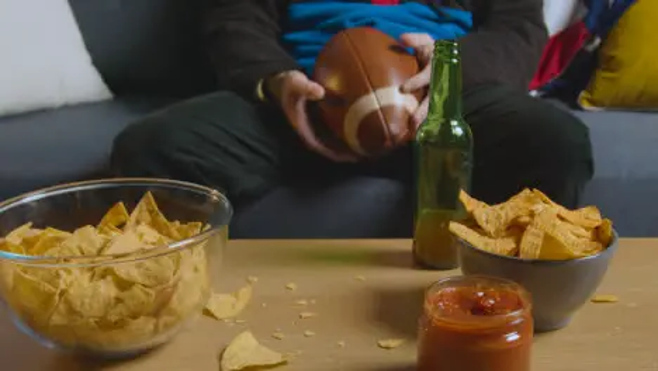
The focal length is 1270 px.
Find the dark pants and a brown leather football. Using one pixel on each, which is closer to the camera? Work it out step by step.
Dark pants: pixel (281, 158), depth: about 186.0 cm
Brown leather football: pixel (366, 90), depth: about 166.9 cm
Depths: 166.9 < 186.0
Closer: brown leather football
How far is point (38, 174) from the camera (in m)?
1.867
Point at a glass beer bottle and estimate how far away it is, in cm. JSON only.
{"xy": [442, 165], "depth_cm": 143.3}
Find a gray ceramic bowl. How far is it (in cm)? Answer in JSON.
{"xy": [544, 280], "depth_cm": 125.1}
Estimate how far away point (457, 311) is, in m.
1.193
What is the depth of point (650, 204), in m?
1.885
